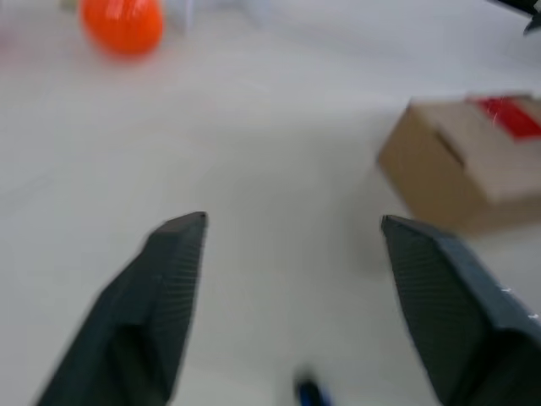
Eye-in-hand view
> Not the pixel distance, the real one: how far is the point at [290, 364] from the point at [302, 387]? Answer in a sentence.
The distance from the point at [290, 364] to the point at [302, 387] is 0.5 inches.
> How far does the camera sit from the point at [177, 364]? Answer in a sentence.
By my estimate, the point at [177, 364] is 2.9 inches from the camera.
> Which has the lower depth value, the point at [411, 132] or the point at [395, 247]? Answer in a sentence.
Between the point at [411, 132] and the point at [395, 247], the one more in the foreground is the point at [395, 247].
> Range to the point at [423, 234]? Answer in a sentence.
The point at [423, 234] is at a depth of 3.1 inches.
